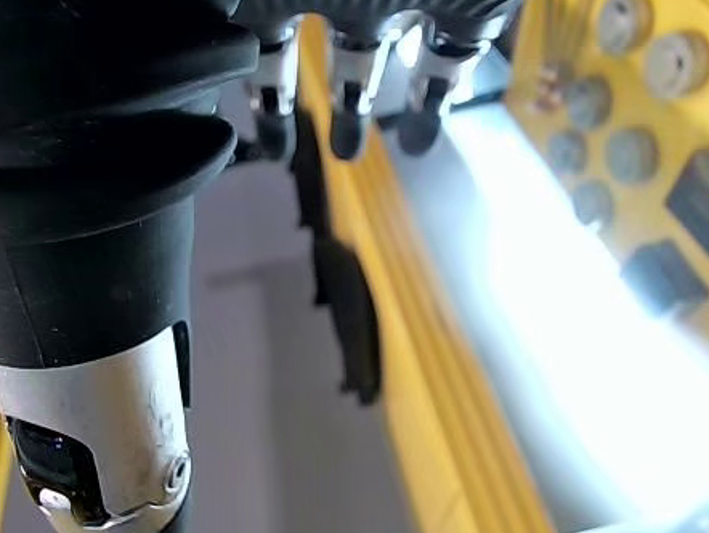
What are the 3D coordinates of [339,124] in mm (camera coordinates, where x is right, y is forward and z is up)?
(-6, 181, 53)

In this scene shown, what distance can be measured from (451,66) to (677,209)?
0.697 meters

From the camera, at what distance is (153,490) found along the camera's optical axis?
0.073 m

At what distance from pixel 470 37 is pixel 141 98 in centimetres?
11.7

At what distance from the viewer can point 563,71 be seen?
0.934 metres

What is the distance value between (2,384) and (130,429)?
1.8cm

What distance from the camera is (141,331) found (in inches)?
2.41

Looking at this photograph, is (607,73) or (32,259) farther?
(607,73)

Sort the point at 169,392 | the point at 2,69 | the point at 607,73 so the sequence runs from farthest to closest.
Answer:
the point at 607,73 > the point at 169,392 > the point at 2,69

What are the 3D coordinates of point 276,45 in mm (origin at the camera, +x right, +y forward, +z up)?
(-21, 125, 58)

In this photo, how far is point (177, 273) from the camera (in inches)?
2.48

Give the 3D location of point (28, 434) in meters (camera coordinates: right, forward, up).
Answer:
(-0.045, 0.063, -0.023)

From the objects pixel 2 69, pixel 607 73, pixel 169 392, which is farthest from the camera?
pixel 607 73

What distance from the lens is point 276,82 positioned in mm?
139

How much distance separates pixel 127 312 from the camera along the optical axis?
2.30 inches

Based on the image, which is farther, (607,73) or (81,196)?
(607,73)

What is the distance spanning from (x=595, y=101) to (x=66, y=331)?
0.968 m

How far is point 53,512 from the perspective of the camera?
0.070m

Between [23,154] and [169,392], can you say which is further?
[169,392]

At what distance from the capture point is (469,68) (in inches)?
6.29

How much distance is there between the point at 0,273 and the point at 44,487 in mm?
36

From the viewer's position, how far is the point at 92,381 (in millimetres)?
60
